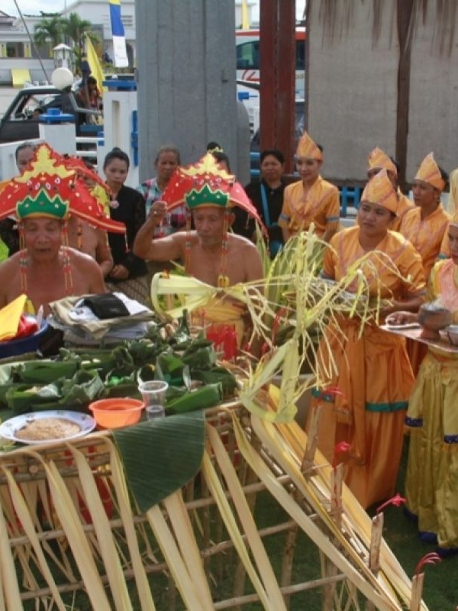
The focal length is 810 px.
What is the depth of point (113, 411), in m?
2.607
